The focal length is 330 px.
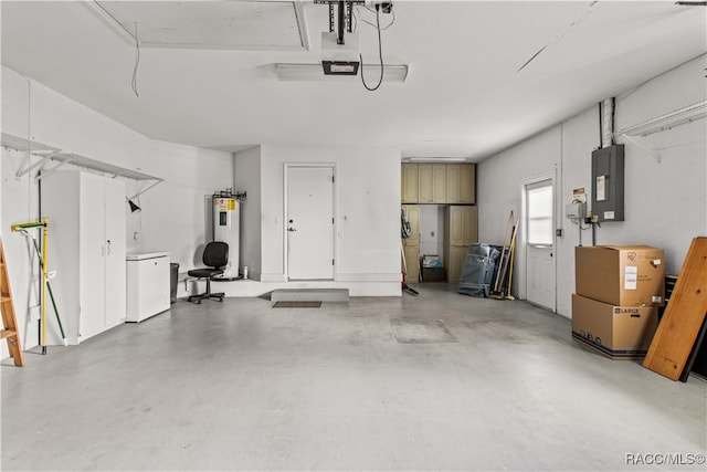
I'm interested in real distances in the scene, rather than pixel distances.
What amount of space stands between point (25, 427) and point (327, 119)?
4180mm

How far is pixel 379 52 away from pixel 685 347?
3498mm

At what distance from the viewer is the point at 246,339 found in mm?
3723

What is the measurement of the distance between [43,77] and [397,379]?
4.42 metres

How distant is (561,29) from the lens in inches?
98.2

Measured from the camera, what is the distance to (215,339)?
372 centimetres

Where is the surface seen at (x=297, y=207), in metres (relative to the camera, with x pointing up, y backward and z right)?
(0.54, -6.19, -1.04)

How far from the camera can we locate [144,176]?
513cm

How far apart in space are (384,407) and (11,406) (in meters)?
2.59

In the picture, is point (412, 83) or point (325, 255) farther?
point (325, 255)

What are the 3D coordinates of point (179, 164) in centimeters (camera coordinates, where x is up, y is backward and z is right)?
(131, -604, -317)

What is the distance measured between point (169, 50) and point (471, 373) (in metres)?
3.72

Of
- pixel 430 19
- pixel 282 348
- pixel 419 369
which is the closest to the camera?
pixel 430 19

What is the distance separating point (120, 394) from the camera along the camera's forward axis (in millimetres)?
2486

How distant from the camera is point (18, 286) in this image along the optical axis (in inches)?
129

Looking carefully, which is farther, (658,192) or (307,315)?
(307,315)

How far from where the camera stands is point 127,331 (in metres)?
4.06

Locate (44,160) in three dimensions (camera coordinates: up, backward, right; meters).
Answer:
(0.76, -3.34, -3.11)

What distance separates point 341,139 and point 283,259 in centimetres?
239

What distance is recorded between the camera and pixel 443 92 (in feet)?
12.0

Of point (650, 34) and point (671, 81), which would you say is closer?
point (650, 34)

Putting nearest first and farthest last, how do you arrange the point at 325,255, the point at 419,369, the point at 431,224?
1. the point at 419,369
2. the point at 325,255
3. the point at 431,224

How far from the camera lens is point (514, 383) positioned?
2.65 m
